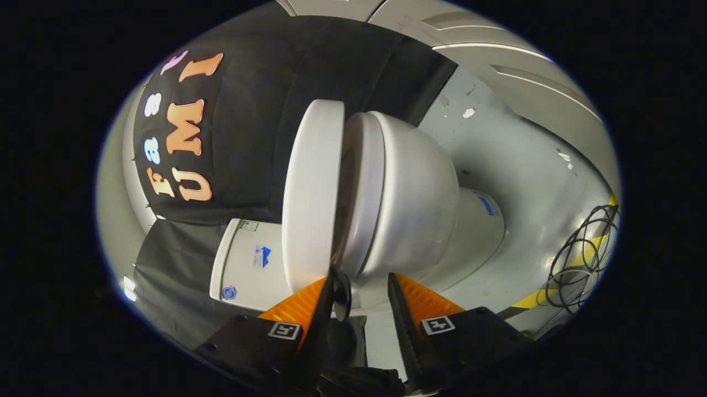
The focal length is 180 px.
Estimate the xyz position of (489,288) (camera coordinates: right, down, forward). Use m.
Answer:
(0.320, 0.234, 0.312)

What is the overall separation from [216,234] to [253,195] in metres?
0.54

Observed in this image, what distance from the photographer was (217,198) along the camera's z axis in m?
1.11

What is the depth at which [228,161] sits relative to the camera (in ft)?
2.95

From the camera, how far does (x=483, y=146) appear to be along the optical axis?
1.387ft

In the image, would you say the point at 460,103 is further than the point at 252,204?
No

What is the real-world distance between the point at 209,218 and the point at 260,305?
1.31 metres

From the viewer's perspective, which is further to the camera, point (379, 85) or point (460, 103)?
point (379, 85)

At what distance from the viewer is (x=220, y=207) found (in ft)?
3.90

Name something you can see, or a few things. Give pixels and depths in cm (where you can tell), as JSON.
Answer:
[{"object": "seat", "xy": [364, 182]}, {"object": "grey floor", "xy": [513, 160]}, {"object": "bowl", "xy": [420, 193]}, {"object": "tank", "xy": [243, 264], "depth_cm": 45.5}]

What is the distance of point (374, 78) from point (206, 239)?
1.79 meters

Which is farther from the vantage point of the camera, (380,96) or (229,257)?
(380,96)

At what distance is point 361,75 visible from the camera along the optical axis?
0.67m

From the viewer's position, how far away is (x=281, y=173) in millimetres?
1092

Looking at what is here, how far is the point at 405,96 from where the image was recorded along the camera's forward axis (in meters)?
0.80

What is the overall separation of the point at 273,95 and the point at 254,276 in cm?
91.8

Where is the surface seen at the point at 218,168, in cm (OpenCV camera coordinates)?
(-94.0, -28.7, 91.1)

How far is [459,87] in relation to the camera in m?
0.49
